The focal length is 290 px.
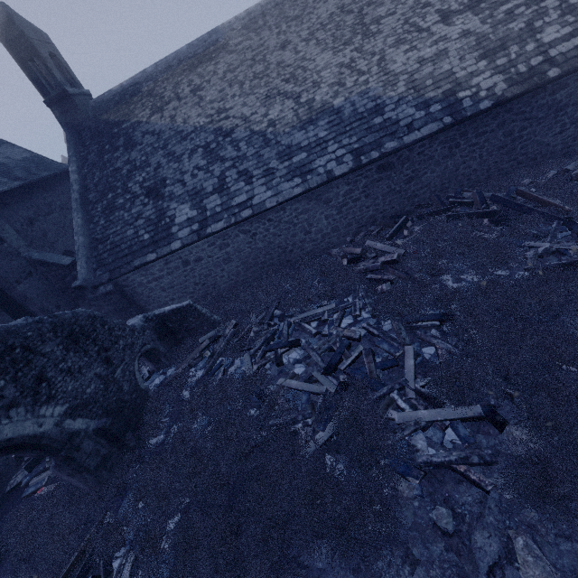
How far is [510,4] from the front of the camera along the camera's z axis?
31.6 ft

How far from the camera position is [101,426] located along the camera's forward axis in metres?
6.86

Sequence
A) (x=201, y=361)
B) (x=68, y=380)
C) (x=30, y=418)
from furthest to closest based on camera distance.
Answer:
1. (x=201, y=361)
2. (x=68, y=380)
3. (x=30, y=418)

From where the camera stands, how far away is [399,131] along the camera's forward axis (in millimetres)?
9750

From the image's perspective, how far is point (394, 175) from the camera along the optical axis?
10320 mm

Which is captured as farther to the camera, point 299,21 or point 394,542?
point 299,21

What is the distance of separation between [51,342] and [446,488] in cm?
841

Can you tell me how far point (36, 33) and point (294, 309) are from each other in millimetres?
16368

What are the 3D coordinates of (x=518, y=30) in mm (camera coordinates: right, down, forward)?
(7431, -8366, 9344)

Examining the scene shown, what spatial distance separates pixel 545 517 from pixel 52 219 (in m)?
18.9

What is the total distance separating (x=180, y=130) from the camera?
12.2m

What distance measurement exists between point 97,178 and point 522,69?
54.0 feet

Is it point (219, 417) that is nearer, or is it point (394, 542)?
point (394, 542)

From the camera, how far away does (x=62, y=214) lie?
14508 millimetres

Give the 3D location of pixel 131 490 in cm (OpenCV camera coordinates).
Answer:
(-354, 453, 648)

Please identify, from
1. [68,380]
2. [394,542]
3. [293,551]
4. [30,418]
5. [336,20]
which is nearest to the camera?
[394,542]

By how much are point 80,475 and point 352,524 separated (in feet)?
20.2

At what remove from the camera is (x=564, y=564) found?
350 cm

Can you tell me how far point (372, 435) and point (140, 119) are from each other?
1507 cm

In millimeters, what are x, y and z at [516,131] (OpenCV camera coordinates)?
(7669, -5321, 9758)

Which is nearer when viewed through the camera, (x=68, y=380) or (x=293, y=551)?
(x=293, y=551)

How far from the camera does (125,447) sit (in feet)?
23.8

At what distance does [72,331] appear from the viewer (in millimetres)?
7164
